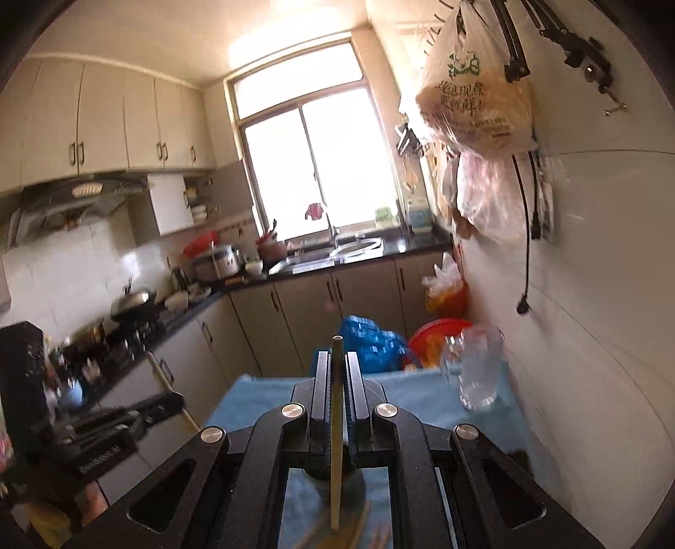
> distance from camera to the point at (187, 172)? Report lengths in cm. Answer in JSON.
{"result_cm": 161.4}
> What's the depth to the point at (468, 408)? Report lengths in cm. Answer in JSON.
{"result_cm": 42.6}
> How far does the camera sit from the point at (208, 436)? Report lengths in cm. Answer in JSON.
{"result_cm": 6.2}
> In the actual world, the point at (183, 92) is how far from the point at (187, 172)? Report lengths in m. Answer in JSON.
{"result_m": 0.769}
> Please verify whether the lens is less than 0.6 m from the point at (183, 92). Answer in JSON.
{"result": false}
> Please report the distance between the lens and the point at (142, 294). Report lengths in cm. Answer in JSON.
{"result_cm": 113.7}
